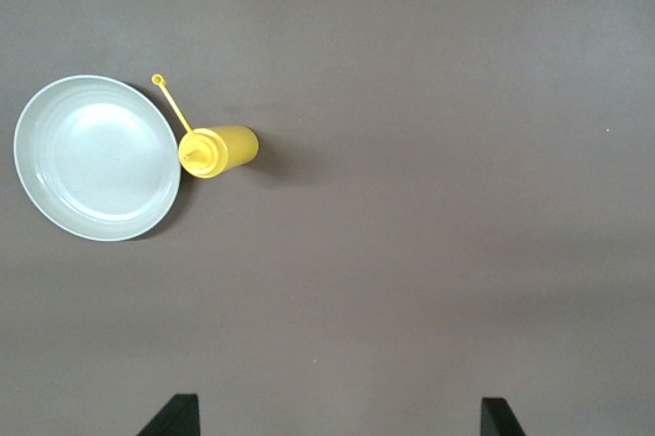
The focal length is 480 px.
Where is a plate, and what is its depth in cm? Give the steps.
Position in the image: (95, 147)
Endpoints: (96, 76), (96, 240)
Size in the image = 240 − 76 = 164 px
Physical size ≈ 19.9 cm
Depth = focal length × physical size / size in the image = 480 × 19.9 / 164 = 58.2 cm
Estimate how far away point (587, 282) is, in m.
0.65
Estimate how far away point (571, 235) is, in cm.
63.2
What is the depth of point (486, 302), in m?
0.65
